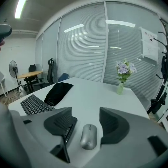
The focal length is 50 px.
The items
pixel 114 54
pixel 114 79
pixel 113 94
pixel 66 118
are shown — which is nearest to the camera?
pixel 66 118

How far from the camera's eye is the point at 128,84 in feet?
1.88

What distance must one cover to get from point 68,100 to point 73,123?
186mm

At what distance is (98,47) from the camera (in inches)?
23.37

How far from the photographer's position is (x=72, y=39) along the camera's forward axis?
712 mm

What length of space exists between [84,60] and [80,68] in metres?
0.14

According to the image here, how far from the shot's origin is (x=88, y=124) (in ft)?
0.58

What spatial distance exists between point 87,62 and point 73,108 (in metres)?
0.69

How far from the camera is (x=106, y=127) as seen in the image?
8.2 centimetres

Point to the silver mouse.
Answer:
(88, 137)

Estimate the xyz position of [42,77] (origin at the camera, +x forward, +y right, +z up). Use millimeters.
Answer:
(1812, -1867, 294)

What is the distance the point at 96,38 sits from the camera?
550 mm

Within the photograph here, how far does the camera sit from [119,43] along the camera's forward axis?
0.45 metres

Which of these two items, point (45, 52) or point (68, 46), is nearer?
point (68, 46)

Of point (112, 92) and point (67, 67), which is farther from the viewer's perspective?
point (67, 67)

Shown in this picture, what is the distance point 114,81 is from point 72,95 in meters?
0.63

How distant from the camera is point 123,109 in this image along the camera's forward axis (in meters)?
0.26

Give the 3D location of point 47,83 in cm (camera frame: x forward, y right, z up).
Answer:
(131.2, -110.5, 2.2)
